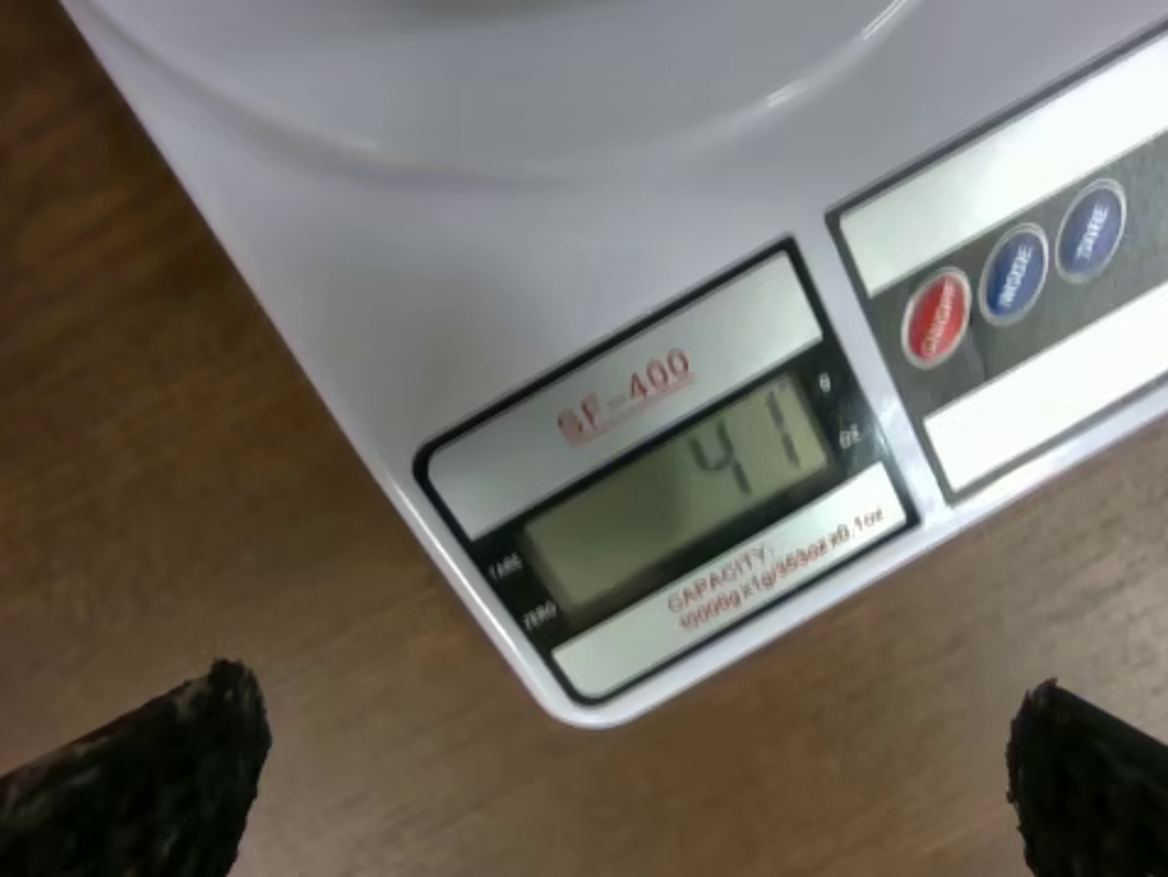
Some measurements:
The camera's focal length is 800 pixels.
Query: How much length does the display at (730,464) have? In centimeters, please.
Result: 5.1 cm
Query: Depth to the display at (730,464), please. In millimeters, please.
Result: 130 mm
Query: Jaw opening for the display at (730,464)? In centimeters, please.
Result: 1.7 cm
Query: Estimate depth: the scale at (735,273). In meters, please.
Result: 0.121 m
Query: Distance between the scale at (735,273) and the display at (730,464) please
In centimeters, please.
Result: 3.1 cm
